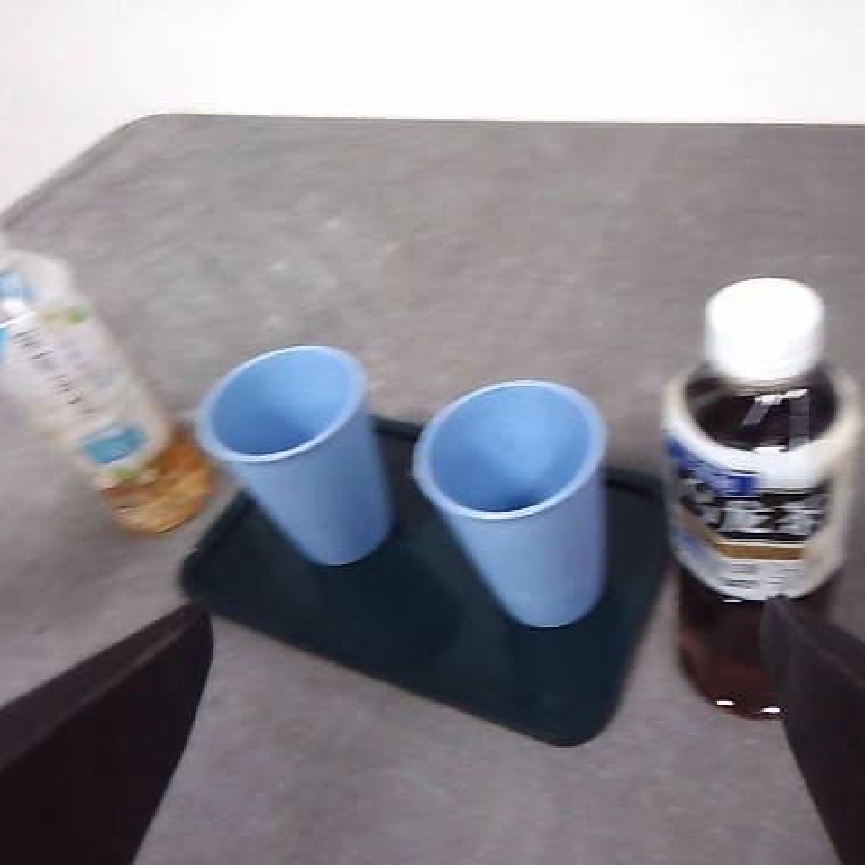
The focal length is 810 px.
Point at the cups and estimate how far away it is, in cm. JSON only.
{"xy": [296, 453], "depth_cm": 38.2}
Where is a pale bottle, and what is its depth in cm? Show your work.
Position in the image: (67, 386)
Edge pixels: (16, 405), (112, 335)
Size in pixels = √((112 - 16)² + (405 - 335)²) = 119 px
True size ≈ 6.0 cm
Distance from the camera = focal length × true size / size in pixels = 810 × 6.0 / 119 = 40.8 cm
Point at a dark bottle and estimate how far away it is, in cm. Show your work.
Position in the image: (761, 496)
Edge pixels: (666, 484), (850, 507)
Size in pixels = √((850 - 666)² + (507 - 484)²) = 185 px
True size ≈ 6.1 cm
Distance from the camera = focal length × true size / size in pixels = 810 × 6.1 / 185 = 26.7 cm
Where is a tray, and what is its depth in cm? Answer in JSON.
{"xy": [438, 631], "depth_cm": 42.3}
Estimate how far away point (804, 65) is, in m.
0.680
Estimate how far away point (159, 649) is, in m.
0.105
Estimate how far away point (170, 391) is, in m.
0.610
